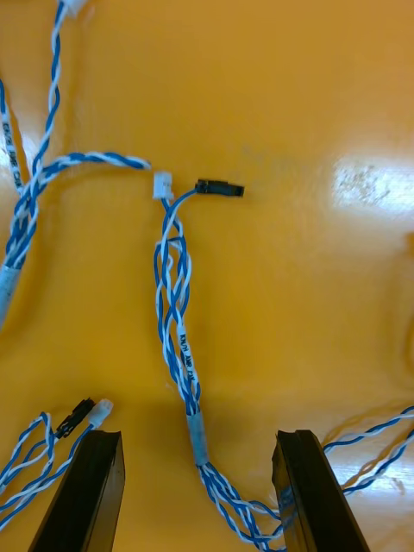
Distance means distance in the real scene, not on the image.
[INFO] the spot at pixel [147, 122] ↔ the spot at pixel [286, 406] distance: 10.9 cm
[INFO] the spot at pixel [286, 406] depth (from camera): 12.5 cm
[INFO] sensor-to-spot at pixel [344, 486] distance: 13.3 cm
[INFO] camera depth of the spot at pixel [147, 122]: 10.5 cm
[INFO] the spot at pixel [116, 191] vs the spot at pixel [400, 445] closest: the spot at pixel [116, 191]
[INFO] the spot at pixel [86, 197] distance from viewpoint: 10.8 cm
[INFO] true distance the spot at pixel [400, 445] to the spot at pixel [86, 197]: 14.6 cm
